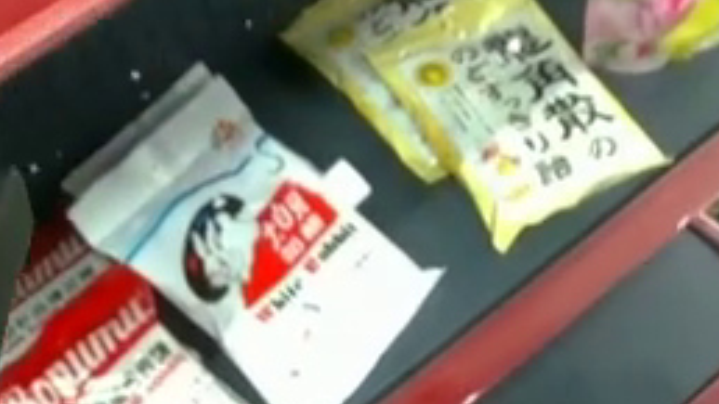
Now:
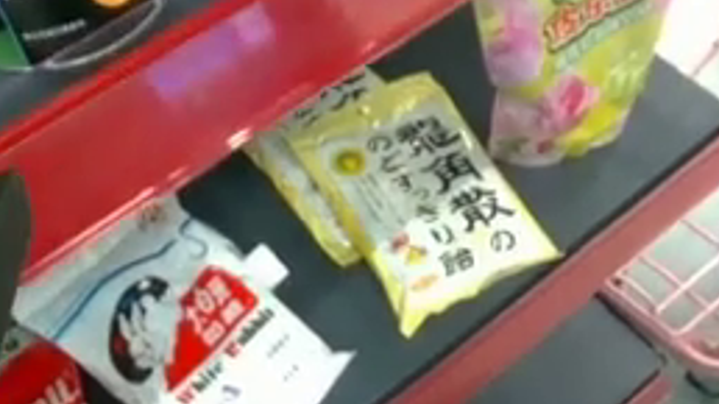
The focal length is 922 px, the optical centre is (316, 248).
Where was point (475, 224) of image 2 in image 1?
[572, 130]
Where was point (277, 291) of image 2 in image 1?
[359, 207]
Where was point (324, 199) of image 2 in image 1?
[407, 113]
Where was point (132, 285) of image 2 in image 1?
[206, 203]
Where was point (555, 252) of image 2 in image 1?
[662, 158]
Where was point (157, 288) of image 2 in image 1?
[232, 206]
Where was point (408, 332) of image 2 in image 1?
[502, 246]
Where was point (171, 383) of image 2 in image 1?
[248, 300]
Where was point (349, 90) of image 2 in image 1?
[431, 4]
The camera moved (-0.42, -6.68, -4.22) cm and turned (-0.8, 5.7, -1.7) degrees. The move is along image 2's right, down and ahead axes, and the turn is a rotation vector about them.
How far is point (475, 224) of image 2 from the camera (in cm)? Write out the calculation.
Match in image 1: (572, 130)
Lens distortion: small
Without the rotation = (572, 130) rotated by (0.8, -5.7, 1.7) degrees = (479, 126)
Parallax in y = 126 - 224 = -98 px
Pixels from centre = 126 - 248 = -122 px
Depth = (focal length * move down - pixels from centre * move ahead) / parallax = (922 * (-6.68) - (-122) * (-4.22)) / (-98) = (-6158.96 - 514.84) / (-98) = -6673.8 / (-98) = 68.1 cm
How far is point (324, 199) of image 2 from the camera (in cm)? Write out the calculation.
Match in image 1: (407, 113)
Lens distortion: small
Without the rotation = (407, 113) rotated by (0.8, -5.7, 1.7) degrees = (319, 102)
Parallax in y = 102 - 199 = -97 px
Pixels from centre = 102 - 248 = -146 px
Depth = (focal length * move down - pixels from centre * move ahead) / parallax = (922 * (-6.68) - (-146) * (-4.22)) / (-97) = (-6158.96 - 616.12) / (-97) = -6775.08 / (-97) = 69.8 cm
